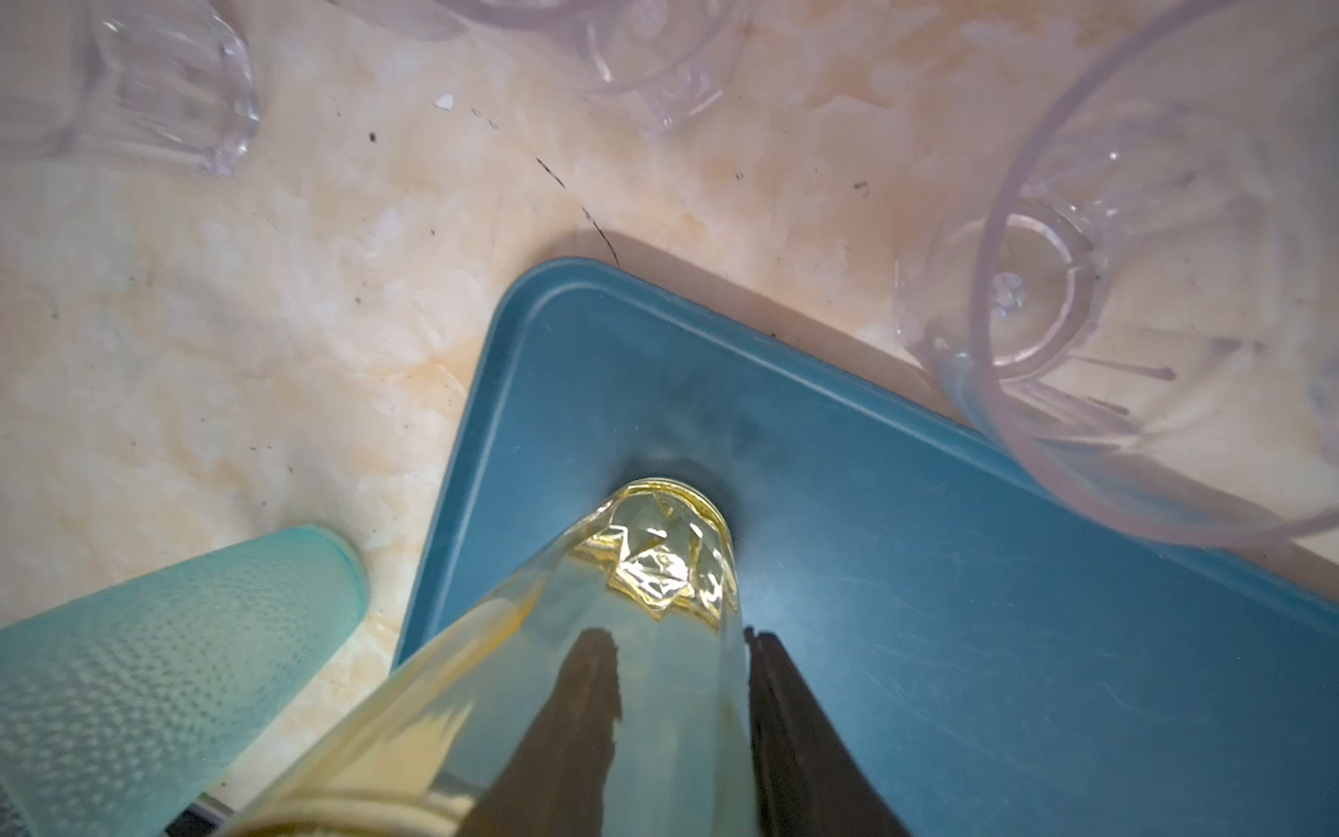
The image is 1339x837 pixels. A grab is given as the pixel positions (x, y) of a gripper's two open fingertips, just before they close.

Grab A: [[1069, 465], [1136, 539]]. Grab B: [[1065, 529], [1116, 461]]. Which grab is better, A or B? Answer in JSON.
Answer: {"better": "B", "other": "finger_hits_object"}

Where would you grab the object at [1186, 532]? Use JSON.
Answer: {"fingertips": [[1070, 544], [1137, 458]]}

